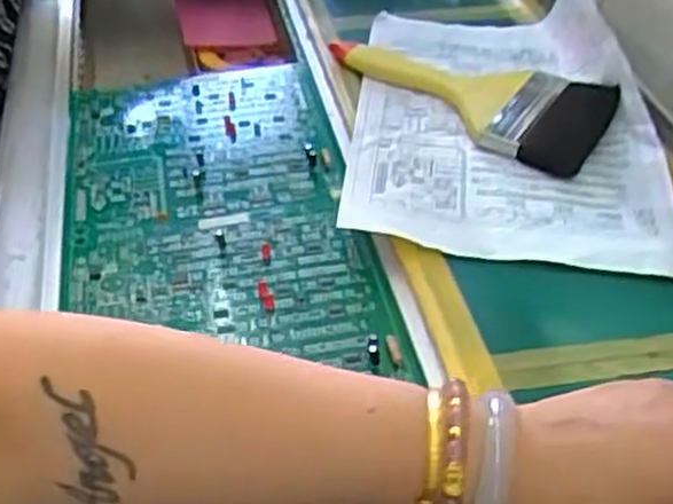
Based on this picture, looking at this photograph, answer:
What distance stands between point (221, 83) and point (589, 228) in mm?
313

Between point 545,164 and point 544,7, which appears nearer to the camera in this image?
point 545,164

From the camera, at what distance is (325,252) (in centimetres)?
52.1

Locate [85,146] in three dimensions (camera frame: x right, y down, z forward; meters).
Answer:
(-0.185, -0.078, 0.622)

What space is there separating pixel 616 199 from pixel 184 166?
287mm

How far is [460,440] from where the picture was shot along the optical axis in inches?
12.48

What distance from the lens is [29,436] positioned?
12.09 inches

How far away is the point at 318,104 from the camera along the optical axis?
0.634m

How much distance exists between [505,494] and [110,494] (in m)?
0.149

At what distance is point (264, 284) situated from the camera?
1.644ft

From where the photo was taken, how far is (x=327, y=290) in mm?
497

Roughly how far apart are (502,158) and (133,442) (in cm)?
33.3

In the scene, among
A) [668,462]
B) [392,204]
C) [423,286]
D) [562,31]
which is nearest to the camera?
[668,462]

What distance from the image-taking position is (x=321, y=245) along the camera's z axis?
52.5 centimetres

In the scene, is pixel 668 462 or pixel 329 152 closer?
pixel 668 462

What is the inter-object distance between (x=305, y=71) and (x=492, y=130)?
0.583 ft

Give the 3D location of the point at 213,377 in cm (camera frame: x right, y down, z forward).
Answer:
(-4.6, 4.7, 31.9)

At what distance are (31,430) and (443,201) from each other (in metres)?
0.302

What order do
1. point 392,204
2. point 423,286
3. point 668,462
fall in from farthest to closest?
1. point 392,204
2. point 423,286
3. point 668,462

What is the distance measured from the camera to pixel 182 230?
21.28 inches

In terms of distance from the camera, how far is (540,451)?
0.323 meters

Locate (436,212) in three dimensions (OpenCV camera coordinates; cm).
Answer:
(6.1, -2.4, 52.4)
